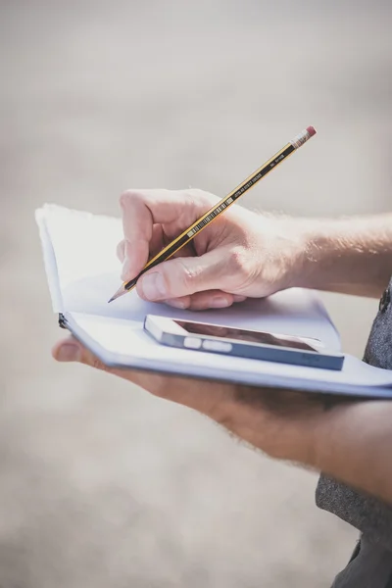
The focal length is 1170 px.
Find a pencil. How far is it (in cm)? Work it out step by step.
Position in the image: (219, 209)
Endpoints: (109, 301), (313, 128)
Size in the image = sqrt((313 - 109)**2 + (301 - 128)**2) = 267 px
Physical size ~ 17.0 cm
Distance from the camera = focal length * physical size / size in the image = 1170 * 17.0 / 267 = 74.5 cm
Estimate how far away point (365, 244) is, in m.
0.814
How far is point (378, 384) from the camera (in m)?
0.624
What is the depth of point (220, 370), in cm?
60.0
